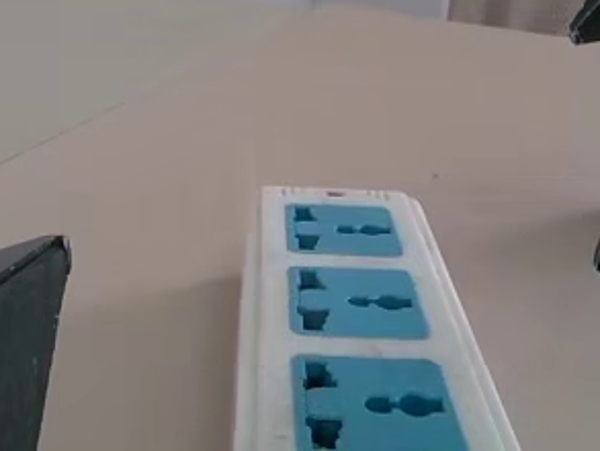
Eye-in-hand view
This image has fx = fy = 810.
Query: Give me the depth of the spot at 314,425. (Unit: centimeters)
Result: About 15.3 centimeters.
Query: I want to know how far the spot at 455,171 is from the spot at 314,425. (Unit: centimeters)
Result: About 24.0 centimeters.
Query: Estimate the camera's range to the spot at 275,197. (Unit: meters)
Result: About 0.242 meters.
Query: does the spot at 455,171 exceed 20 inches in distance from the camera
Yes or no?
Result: No.
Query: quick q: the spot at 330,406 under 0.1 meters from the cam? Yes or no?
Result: No.
